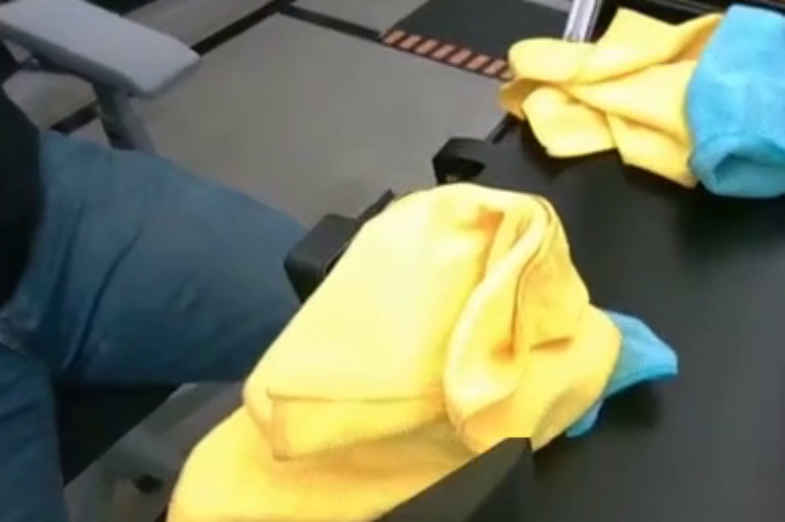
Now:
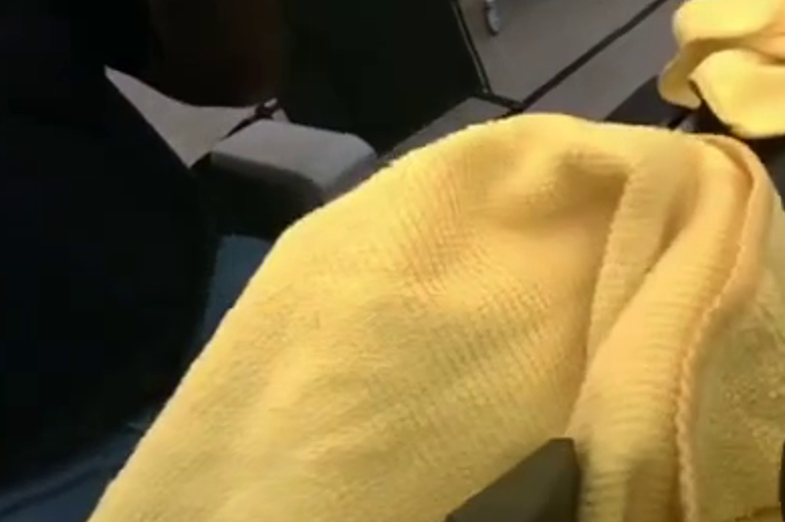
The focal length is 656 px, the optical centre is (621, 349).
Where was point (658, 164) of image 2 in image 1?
[517, 209]
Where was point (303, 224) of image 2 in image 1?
[378, 222]
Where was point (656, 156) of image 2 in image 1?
[516, 206]
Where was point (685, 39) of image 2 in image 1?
[518, 74]
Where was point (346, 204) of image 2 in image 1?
[397, 216]
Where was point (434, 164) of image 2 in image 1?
[436, 203]
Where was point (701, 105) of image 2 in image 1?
[525, 121]
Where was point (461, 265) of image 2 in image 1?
[447, 246]
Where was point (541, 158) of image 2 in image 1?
[479, 204]
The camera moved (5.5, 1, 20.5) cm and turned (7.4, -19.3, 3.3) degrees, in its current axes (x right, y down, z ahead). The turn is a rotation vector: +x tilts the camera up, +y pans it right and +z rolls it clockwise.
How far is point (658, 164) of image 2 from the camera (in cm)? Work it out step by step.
In image 1: (517, 209)
Lens distortion: small
Without the rotation = (517, 209) rotated by (-7.4, 19.3, -3.3) degrees = (735, 296)
Shift in y = 296 − 164 = 132 px
Pixels from centre = 296 − 349 = -53 px
Depth = (focal length × move down − pixels from centre × move ahead) ÷ shift = (656 × 1 − (-53) × 20.5) ÷ 132 = (656 − (-1086.5)) ÷ 132 = 1742.5 ÷ 132 = 13.2 cm
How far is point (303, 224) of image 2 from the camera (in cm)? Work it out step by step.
In image 1: (378, 222)
Lens distortion: small
Without the rotation = (378, 222) rotated by (-7.4, 19.3, -3.3) degrees = (607, 321)
Shift in x = 607 − 303 = 304 px
Pixels from centre = 607 − 621 = -14 px
Depth = (focal length × move right − pixels from centre × move ahead) ÷ shift = (656 × 5.5 − (-14) × 20.5) ÷ 304 = (3608 − (-287)) ÷ 304 = 3895 ÷ 304 = 12.8 cm
